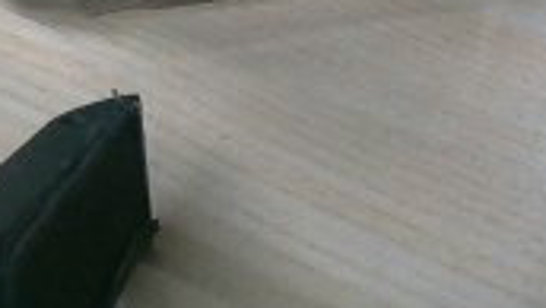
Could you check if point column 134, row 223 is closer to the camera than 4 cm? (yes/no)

No.

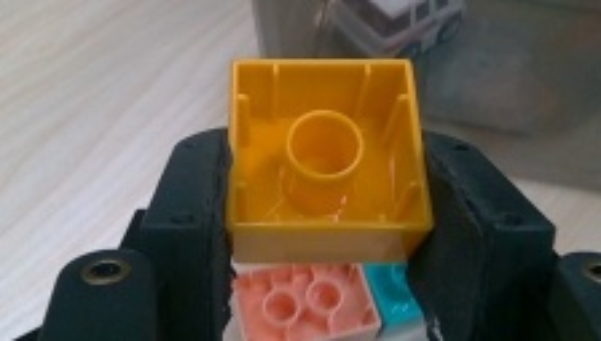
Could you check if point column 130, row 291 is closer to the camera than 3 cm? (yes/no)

No.

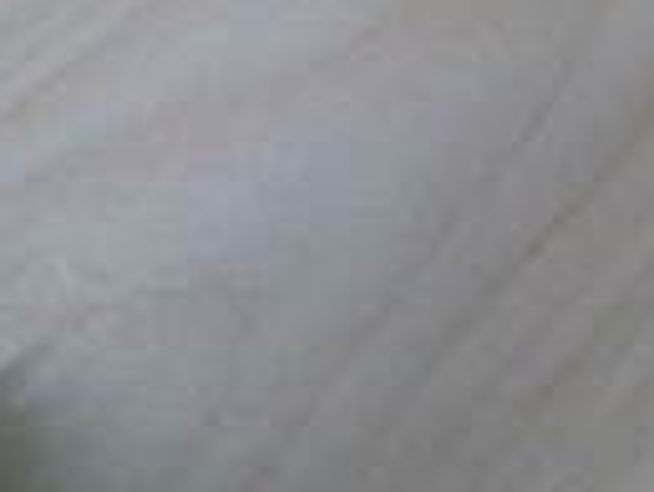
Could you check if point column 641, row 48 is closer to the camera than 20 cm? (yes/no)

Yes.

